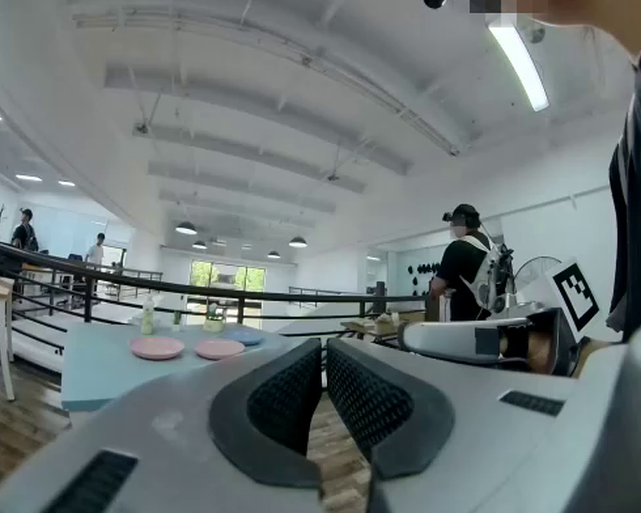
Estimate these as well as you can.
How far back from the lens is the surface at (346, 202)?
Estimated at 5.72 m.

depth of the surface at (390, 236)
It's roughly 4.15 m from the lens.

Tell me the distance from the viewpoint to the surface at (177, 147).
Approximately 3.35 m.

